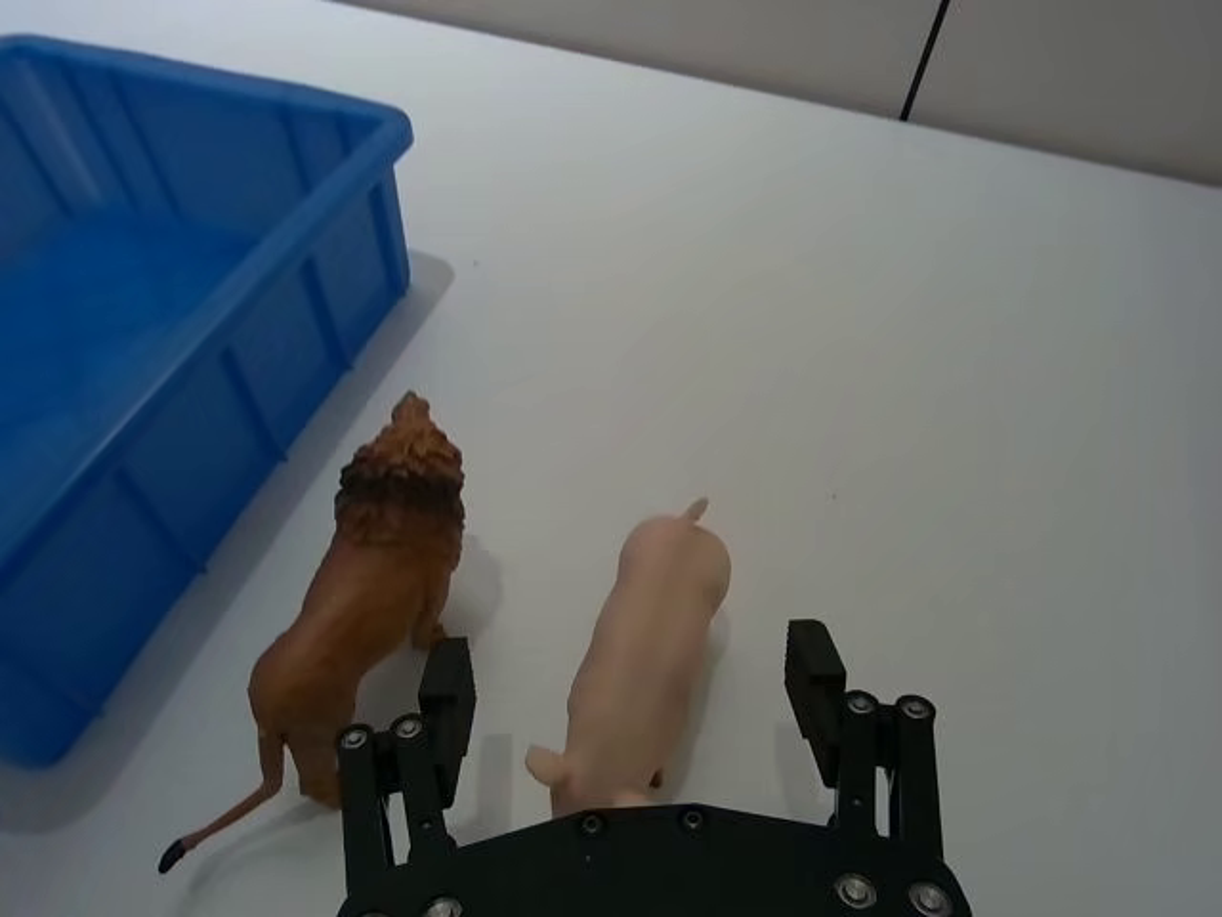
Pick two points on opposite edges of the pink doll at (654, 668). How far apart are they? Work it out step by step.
Actual size ≈ 3.1 cm
Edges: (590, 639), (700, 689)
Size in the image = √((700 - 590)² + (689 - 639)²) = 121 px
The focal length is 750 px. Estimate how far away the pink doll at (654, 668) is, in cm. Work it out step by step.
Depth = focal length · actual size / size in the image = 750 · 3.1 / 121 = 19.2 cm
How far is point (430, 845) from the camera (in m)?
0.12
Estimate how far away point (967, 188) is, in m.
0.39
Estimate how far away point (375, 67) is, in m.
0.45
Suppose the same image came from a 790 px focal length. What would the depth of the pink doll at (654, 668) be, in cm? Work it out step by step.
Depth = focal length · actual size / size in the image = 790 · 3.1 / 121 = 20.2 cm
